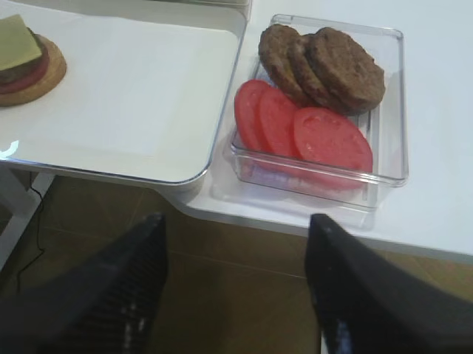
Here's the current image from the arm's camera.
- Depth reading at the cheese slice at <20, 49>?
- 35.2 centimeters
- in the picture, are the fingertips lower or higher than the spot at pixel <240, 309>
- higher
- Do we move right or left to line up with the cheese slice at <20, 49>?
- left
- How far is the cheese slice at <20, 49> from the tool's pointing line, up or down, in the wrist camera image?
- up 4.3 centimeters
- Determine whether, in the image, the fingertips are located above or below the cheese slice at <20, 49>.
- below
